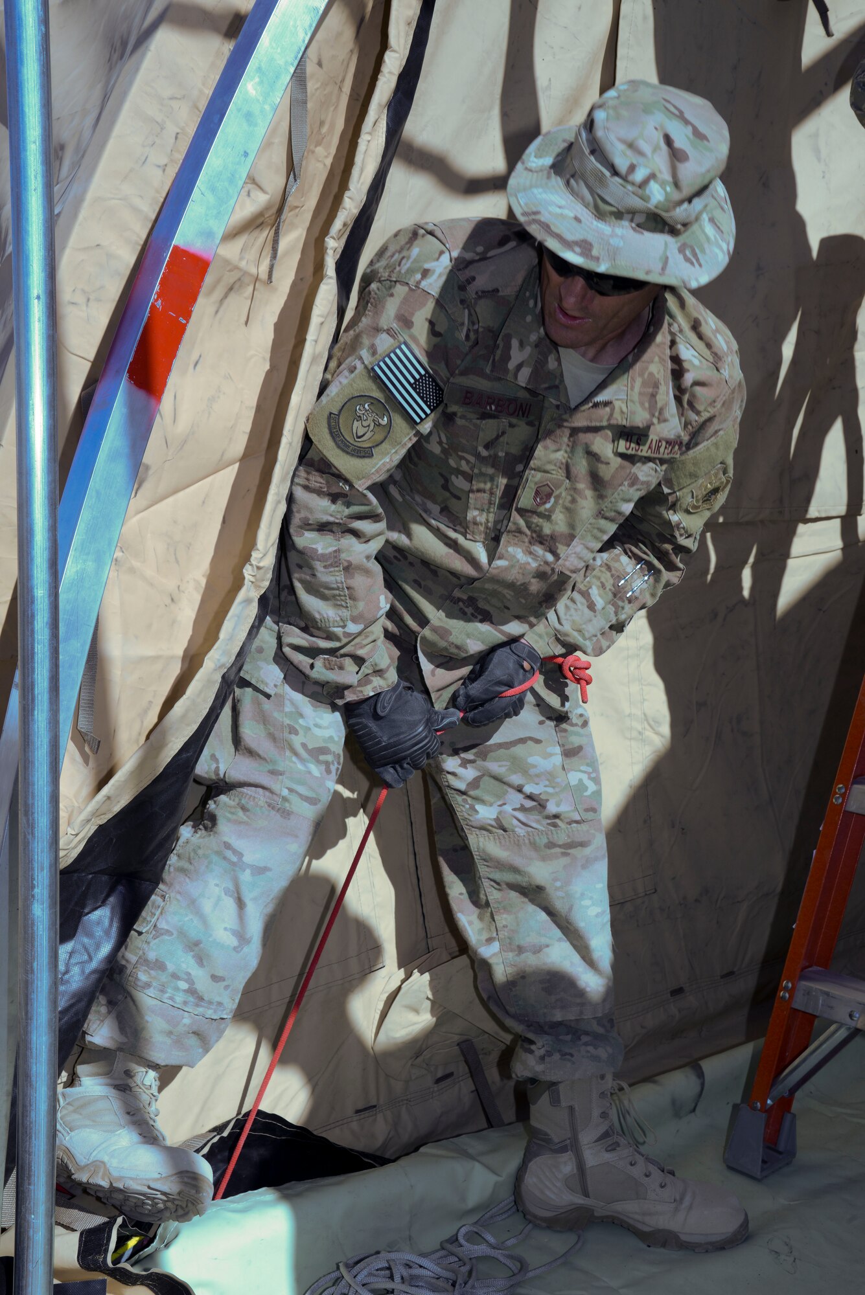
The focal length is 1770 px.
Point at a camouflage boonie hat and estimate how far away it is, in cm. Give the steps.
Location: (632, 186)
Endpoints: (510, 179), (728, 197)
Apparent span = √((728 − 510)² + (197 − 179)²) = 219 px
True span ≈ 27.7 cm
Distance = focal length × true span / apparent span = 1770 × 27.7 / 219 = 223.9 cm
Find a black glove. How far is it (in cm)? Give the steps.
Location: (398, 730)
Endpoints: (352, 731), (459, 721)
Apparent span = √((459 − 352)² + (731 − 721)²) = 107 px
True span ≈ 15.4 cm
Distance = focal length × true span / apparent span = 1770 × 15.4 / 107 = 254.7 cm
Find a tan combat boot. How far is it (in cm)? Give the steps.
Location: (614, 1176)
Endpoints: (531, 1126), (736, 1243)
Apparent span = √((736 − 531)² + (1243 − 1126)²) = 236 px
True span ≈ 38.0 cm
Distance = focal length × true span / apparent span = 1770 × 38.0 / 236 = 285.0 cm
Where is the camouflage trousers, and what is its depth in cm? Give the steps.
Location: (481, 855)
Endpoints: (162, 882), (605, 866)
Apparent span = √((605 − 162)² + (882 − 866)²) = 443 px
True span ≈ 67.9 cm
Distance = focal length × true span / apparent span = 1770 × 67.9 / 443 = 271.3 cm
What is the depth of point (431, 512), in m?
2.562
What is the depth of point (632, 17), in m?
2.717
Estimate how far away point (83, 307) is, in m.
2.092
